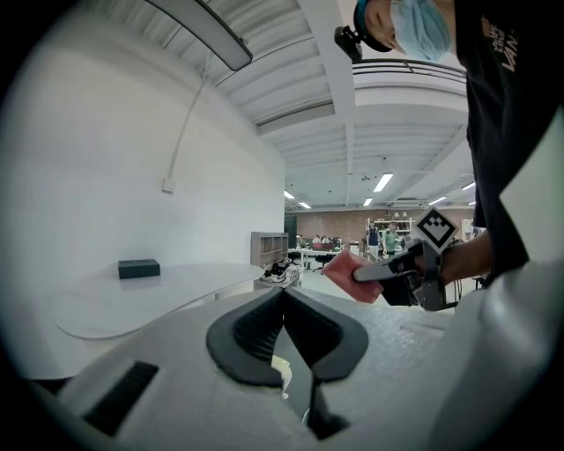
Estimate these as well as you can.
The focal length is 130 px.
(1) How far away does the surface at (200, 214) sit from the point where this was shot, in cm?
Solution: 101.3
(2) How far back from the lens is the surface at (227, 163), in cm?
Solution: 126.3
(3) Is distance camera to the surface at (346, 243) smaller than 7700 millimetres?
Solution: Yep.
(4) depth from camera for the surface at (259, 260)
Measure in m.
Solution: 1.571
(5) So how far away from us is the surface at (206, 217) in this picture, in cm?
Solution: 106.8
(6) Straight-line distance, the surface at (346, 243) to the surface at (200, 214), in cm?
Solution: 495.1
